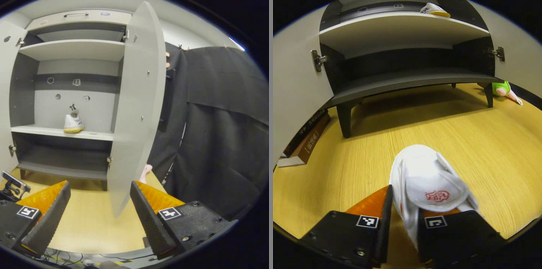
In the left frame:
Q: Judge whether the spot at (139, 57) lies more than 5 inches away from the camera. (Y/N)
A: Y
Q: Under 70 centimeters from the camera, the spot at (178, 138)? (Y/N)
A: N
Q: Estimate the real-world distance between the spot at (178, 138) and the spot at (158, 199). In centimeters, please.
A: around 118.0 centimeters
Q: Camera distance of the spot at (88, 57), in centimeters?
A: around 49.7 centimeters
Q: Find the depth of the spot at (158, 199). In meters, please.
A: around 0.103 meters
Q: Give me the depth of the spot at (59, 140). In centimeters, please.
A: around 63.1 centimeters
